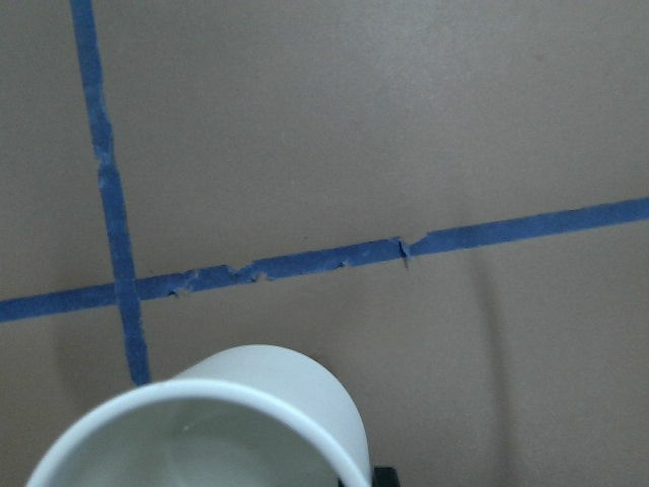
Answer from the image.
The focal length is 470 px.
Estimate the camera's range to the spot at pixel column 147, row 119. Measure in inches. about 8.3 in
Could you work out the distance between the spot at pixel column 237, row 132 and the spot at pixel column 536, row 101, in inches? about 5.3 in
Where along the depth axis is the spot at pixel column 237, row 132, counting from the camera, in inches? about 8.3 in
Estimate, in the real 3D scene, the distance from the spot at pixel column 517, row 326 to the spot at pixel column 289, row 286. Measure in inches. about 4.0 in
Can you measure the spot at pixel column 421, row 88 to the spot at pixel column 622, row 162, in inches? about 3.7 in
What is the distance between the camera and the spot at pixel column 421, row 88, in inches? about 8.2 in
